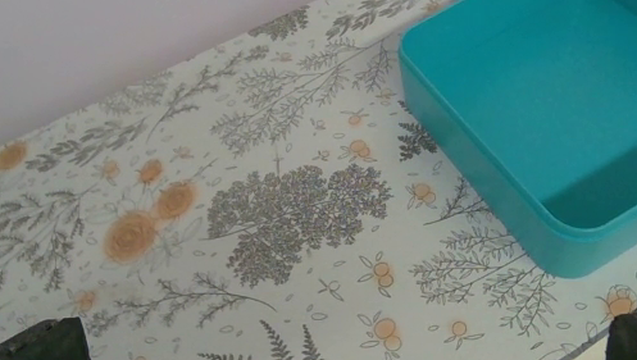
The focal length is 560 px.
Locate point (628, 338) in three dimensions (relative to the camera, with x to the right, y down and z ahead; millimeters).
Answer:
(49, 25, 87)

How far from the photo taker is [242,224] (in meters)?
0.392

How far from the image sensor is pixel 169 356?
35.4cm

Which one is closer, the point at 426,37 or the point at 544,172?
the point at 544,172

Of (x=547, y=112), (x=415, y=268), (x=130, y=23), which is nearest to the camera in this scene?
(x=415, y=268)

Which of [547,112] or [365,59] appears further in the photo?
[365,59]

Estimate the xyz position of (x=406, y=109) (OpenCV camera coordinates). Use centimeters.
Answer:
(6.6, -5.3, 41.0)

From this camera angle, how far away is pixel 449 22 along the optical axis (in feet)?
1.273

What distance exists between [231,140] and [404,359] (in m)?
0.211

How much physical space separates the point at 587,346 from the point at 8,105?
47.5cm

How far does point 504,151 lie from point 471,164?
1.66 inches

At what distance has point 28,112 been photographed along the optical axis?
0.492 m

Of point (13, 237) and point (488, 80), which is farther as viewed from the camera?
point (13, 237)

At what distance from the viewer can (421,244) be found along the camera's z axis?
0.353m

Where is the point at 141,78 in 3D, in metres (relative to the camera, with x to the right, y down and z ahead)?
(-0.163, -0.094, 0.510)

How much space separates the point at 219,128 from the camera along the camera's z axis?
1.455 feet

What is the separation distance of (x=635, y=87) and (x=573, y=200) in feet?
0.331

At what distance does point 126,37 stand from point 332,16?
17.9 centimetres

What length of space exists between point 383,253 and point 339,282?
0.034 meters

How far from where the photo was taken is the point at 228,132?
439mm

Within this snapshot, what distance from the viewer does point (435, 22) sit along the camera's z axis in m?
0.381

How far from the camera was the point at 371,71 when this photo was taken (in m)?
0.438

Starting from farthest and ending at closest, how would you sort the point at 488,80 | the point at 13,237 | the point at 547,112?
the point at 13,237 > the point at 488,80 > the point at 547,112
